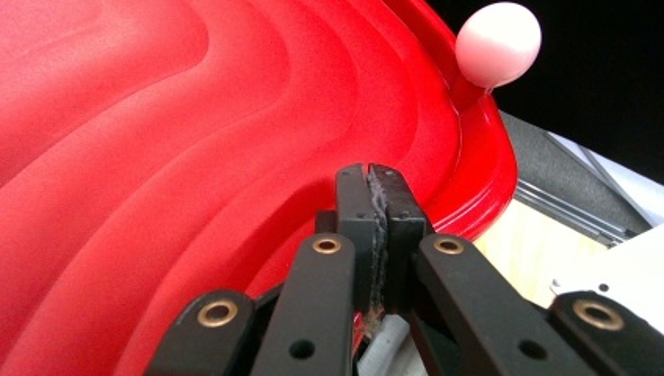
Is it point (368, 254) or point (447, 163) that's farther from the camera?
point (447, 163)
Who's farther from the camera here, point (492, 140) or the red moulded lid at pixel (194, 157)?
point (492, 140)
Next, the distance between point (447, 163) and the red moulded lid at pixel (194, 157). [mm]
102 mm
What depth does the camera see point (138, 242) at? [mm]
98 mm
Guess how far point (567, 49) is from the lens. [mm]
895 mm
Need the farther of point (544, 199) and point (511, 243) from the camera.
point (544, 199)
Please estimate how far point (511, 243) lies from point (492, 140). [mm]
394 mm
